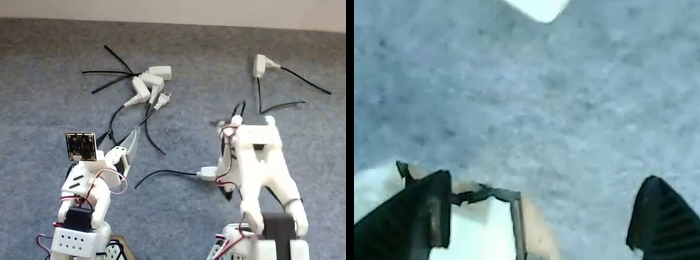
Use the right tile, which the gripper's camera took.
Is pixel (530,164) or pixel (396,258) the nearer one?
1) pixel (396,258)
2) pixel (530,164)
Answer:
1) pixel (396,258)
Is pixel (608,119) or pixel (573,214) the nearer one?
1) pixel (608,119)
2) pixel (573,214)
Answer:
1) pixel (608,119)
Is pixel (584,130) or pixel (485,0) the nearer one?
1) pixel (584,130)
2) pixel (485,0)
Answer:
2) pixel (485,0)
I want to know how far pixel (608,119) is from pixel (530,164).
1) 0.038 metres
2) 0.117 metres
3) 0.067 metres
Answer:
1) 0.038 metres
